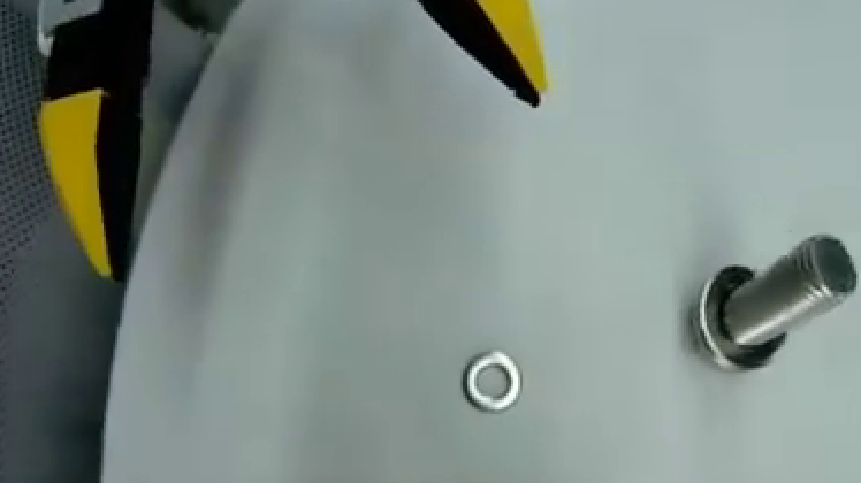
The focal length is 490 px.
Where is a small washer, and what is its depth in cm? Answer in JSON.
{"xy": [484, 401], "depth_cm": 15.5}
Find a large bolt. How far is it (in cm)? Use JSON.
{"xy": [749, 309], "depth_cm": 13.0}
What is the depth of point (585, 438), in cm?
15.2
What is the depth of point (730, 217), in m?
0.176
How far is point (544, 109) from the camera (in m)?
0.191
